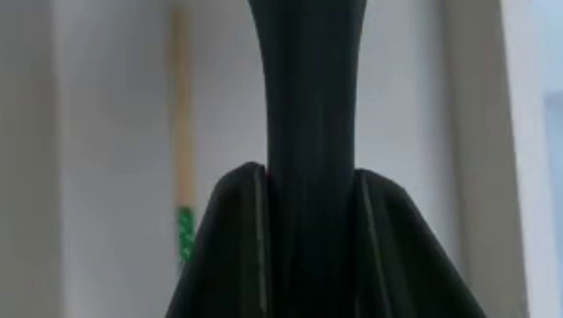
* **nearer item, the drawer @ column 2, row 246 vs the chopstick @ column 182, row 129:** the drawer
* **pixel column 162, row 131 camera distance:** 0.55 metres
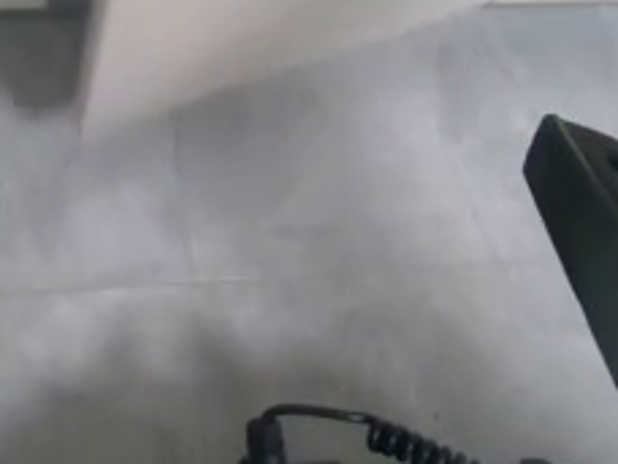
* **pixel column 66, row 177 camera distance:** 0.78 metres
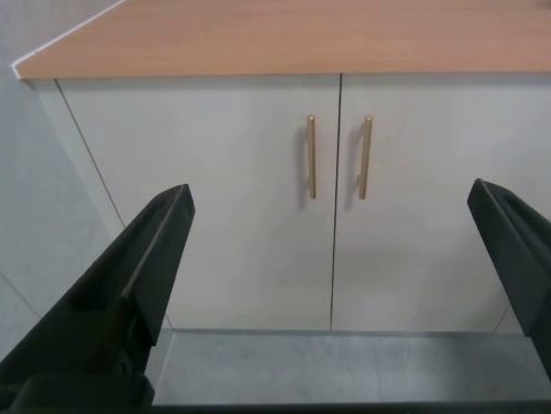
* **pixel column 100, row 214 camera distance:** 0.72 metres
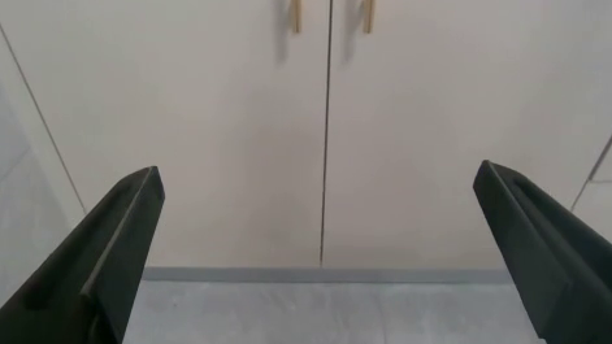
* **pixel column 517, row 130 camera distance:** 0.60 metres
